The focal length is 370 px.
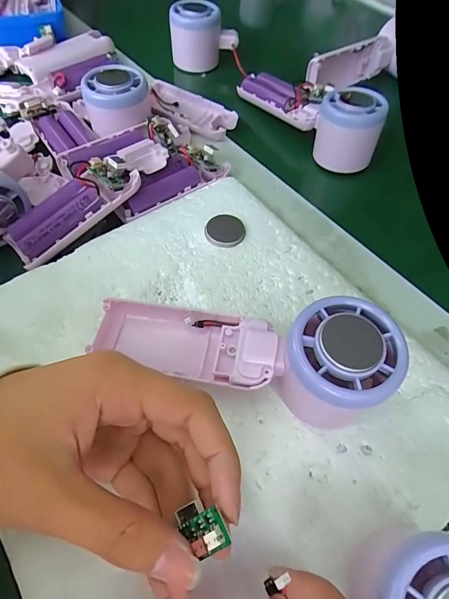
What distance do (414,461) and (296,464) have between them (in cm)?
6.4

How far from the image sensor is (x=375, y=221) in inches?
22.80

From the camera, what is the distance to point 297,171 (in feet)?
1.315

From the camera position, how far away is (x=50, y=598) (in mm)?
167

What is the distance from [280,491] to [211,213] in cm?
19.5

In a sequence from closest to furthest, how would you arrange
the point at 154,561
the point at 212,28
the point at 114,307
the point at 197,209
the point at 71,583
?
the point at 154,561 → the point at 71,583 → the point at 114,307 → the point at 197,209 → the point at 212,28

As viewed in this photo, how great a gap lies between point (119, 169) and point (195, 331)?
0.148m

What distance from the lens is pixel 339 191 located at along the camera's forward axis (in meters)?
0.375

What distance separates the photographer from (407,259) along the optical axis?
600mm

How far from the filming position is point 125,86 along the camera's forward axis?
1.019ft

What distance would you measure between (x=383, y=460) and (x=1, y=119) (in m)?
0.420

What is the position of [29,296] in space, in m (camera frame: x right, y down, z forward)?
(-0.129, -0.002, 0.249)

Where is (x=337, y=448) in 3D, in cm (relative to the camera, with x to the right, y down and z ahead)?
(6.2, 8.2, 20.6)

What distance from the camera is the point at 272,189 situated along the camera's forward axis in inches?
13.09

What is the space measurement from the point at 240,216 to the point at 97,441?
0.189 meters

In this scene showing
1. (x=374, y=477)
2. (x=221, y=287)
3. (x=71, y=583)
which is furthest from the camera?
(x=221, y=287)

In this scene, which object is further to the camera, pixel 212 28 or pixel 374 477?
pixel 212 28

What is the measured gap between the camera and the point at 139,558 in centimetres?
13.7

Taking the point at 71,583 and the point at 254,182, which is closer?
the point at 71,583

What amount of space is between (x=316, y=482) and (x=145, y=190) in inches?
9.27

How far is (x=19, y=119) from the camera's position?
34.3 cm

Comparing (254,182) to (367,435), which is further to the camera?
(254,182)

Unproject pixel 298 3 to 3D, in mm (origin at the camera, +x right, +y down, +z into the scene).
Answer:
(126, -503, 636)
